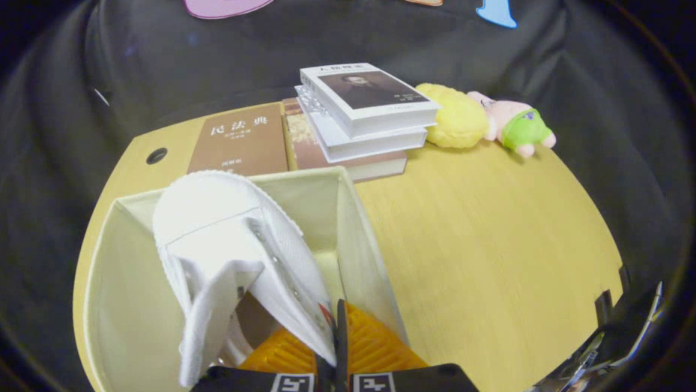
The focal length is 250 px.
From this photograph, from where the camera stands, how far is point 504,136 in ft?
1.527

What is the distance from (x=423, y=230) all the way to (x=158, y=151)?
0.639 metres

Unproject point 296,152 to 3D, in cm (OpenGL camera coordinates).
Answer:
(-8.1, 8.0, -37.9)

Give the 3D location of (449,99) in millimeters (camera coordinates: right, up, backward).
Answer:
(199, 221, -420)

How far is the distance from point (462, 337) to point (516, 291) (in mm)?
117

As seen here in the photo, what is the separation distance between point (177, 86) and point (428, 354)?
2.890ft

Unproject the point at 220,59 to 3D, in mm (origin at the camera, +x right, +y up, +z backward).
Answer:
(-339, 443, -508)

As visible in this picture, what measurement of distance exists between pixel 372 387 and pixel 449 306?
262 mm

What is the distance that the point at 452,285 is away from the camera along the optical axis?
28.5 centimetres

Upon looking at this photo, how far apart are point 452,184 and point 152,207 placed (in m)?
0.429

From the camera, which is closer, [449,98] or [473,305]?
[473,305]

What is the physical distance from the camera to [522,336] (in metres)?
0.221

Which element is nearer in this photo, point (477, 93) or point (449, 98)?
point (449, 98)

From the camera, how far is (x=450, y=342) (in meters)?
0.231

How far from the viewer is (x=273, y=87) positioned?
64.4 cm

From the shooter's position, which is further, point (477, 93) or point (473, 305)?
point (477, 93)

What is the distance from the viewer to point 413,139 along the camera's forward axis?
38.5 centimetres

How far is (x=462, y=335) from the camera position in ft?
0.777

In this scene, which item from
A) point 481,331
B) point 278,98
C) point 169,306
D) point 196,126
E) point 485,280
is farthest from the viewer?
point 278,98

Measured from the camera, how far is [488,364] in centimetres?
20.2

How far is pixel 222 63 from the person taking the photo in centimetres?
52.0

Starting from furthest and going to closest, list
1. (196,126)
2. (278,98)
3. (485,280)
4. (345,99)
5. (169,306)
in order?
1. (278,98)
2. (196,126)
3. (345,99)
4. (485,280)
5. (169,306)

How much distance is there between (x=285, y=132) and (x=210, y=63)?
1.274 feet
